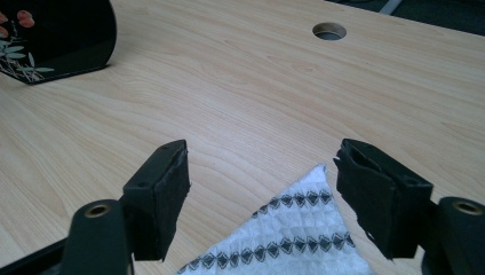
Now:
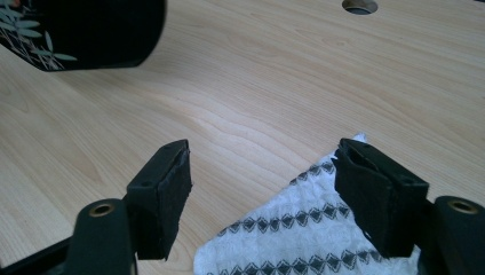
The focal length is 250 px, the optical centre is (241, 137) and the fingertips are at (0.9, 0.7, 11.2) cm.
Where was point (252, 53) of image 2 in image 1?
[223, 80]
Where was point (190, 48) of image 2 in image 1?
[164, 77]
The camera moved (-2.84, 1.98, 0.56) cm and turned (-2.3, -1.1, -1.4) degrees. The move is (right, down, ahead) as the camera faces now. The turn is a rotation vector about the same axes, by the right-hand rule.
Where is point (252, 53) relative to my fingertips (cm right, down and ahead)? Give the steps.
Match in image 1: (223, 80)
Lens distortion: small
Without the rotation = (223, 80) rotated by (2.3, 1.1, 1.4) degrees = (229, 69)
Parallax in x = 229 - 252 = -23 px
Pixels from centre = 229 - 241 = -12 px
Depth = (focal length · move right - pixels from centre · move ahead) / parallax = (250 · (-2.84) - (-12) · 0.56) / (-23) = (-710 - (-6.72)) / (-23) = -703.28 / (-23) = 30.6 cm
Right of the camera = (x - centre x) · depth / focal length = (252 - 241) · 30.6 / 250 = 1.3 cm
Down from the camera = (y - centre y) · depth / focal length = (53 - 137) · 30.6 / 250 = -10.3 cm
Offset = (right, down, depth) - fingertips = (1.3, -10.3, 30.6) - (0.9, 0.7, 11.2) = (0.4, -11.0, 19.4) cm
Between the fingers? no
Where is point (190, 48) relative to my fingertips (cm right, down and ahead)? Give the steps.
Match in image 1: (164, 77)
Lens distortion: small
Without the rotation = (164, 77) rotated by (2.3, 1.1, 1.4) degrees = (170, 65)
Parallax in x = 170 - 190 = -20 px
Pixels from centre = 170 - 241 = -71 px
Depth = (focal length · move right - pixels from centre · move ahead) / parallax = (250 · (-2.84) - (-71) · 0.56) / (-20) = (-710 - (-39.76)) / (-20) = -670.24 / (-20) = 33.5 cm
Right of the camera = (x - centre x) · depth / focal length = (190 - 241) · 33.5 / 250 = -6.8 cm
Down from the camera = (y - centre y) · depth / focal length = (48 - 137) · 33.5 / 250 = -11.9 cm
Offset = (right, down, depth) - fingertips = (-6.8, -11.9, 33.5) - (0.9, 0.7, 11.2) = (-7.7, -12.6, 22.3) cm
Between the fingers? no
